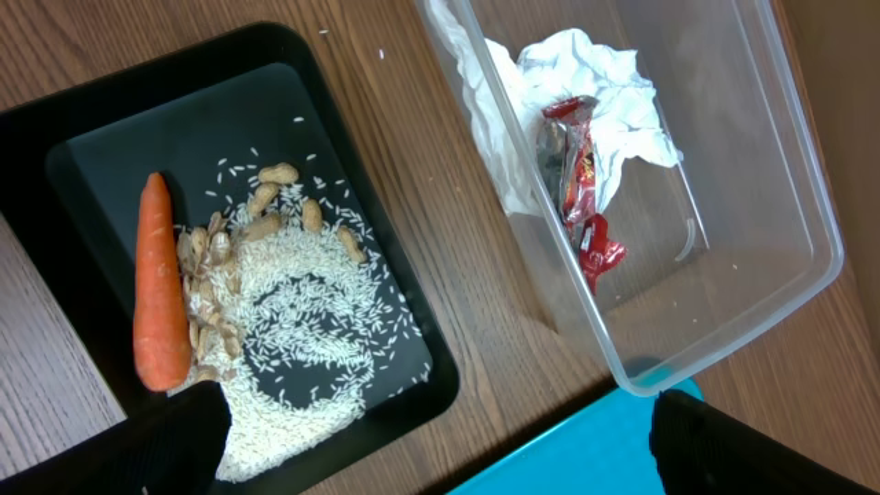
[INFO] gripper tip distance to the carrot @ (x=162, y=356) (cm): 24.4
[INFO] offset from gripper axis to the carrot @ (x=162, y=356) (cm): left by 16.9; down by 10.4
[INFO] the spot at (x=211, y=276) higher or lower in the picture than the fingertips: higher
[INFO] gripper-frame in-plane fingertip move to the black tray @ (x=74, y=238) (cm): left by 22.8; down by 4.2
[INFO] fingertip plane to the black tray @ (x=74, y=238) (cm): 17.7
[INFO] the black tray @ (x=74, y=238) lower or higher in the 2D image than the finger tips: higher
